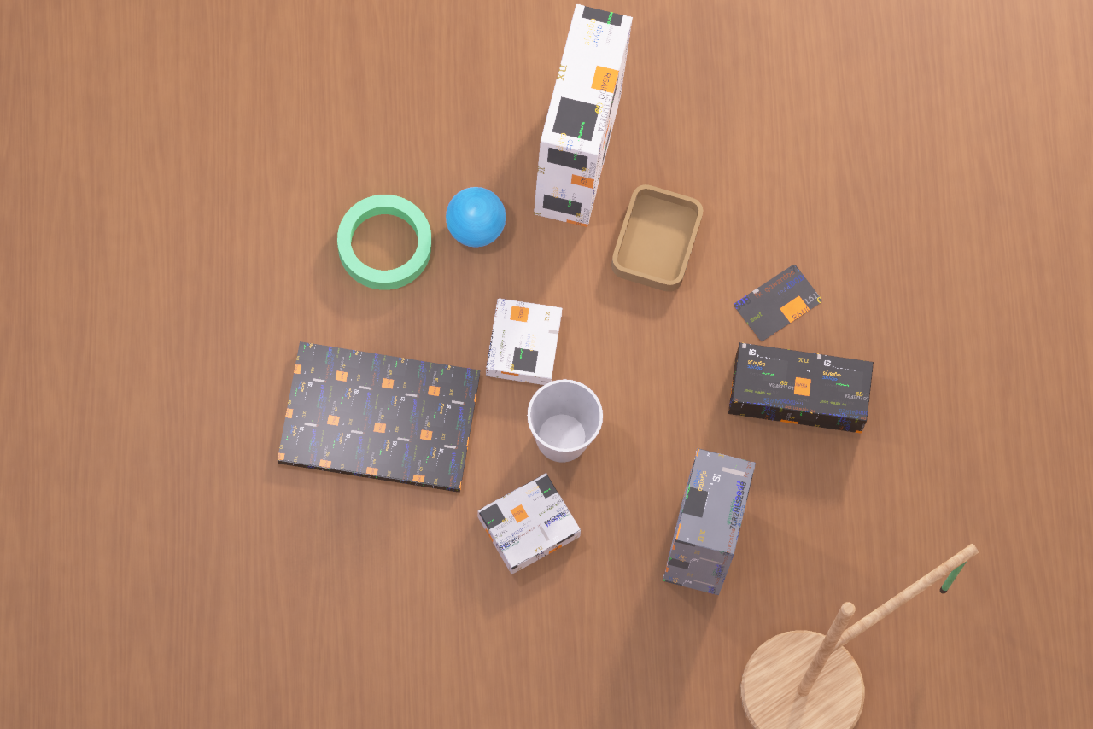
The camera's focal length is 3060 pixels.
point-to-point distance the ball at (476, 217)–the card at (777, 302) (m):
0.35
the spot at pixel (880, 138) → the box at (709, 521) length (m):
0.57
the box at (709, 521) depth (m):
3.15
